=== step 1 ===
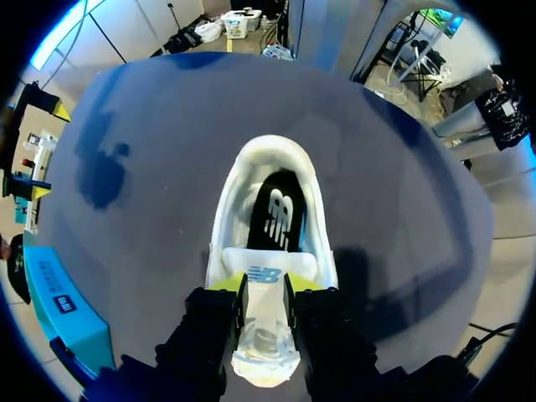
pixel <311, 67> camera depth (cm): 25.5
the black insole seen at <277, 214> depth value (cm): 16.2
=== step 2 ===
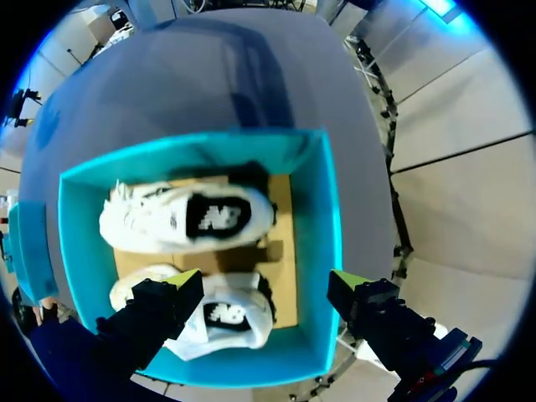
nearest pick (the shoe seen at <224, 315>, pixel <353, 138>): shoe seen at <224, 315>
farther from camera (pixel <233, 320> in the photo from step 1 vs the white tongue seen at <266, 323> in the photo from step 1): white tongue seen at <266, 323> in the photo from step 1
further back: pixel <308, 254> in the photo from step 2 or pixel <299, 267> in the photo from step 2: pixel <299, 267> in the photo from step 2
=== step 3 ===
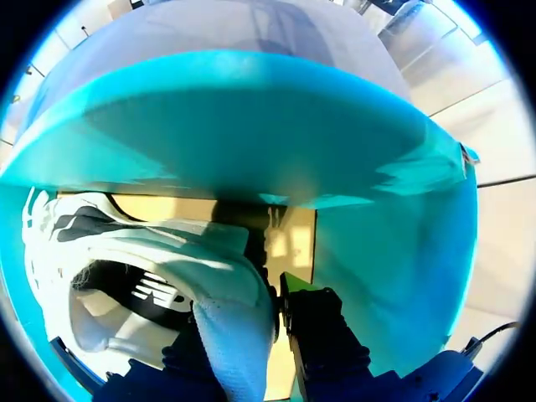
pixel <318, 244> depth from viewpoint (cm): 14.8
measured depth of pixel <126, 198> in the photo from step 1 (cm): 22.6
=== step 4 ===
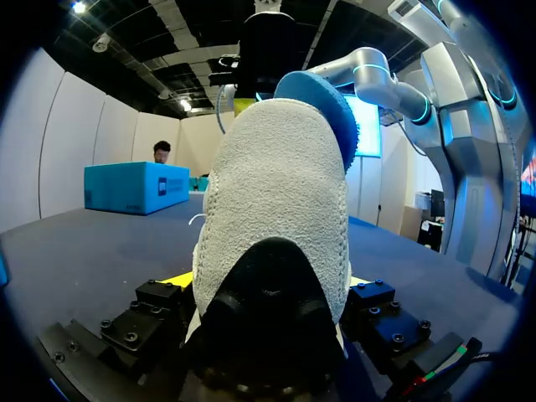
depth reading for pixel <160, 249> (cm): 21.3
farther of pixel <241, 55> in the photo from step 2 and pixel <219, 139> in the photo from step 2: pixel <241, 55> in the photo from step 2
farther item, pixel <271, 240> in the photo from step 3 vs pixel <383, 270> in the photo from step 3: pixel <271, 240> in the photo from step 3
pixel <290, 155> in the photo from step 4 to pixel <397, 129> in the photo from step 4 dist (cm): 342.1
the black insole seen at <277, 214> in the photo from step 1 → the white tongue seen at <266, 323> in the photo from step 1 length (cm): 9.5
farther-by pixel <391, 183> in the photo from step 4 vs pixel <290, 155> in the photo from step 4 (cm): 224.9
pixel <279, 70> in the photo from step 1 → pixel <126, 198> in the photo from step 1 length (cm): 34.8
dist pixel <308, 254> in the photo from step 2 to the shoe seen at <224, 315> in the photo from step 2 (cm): 15.4
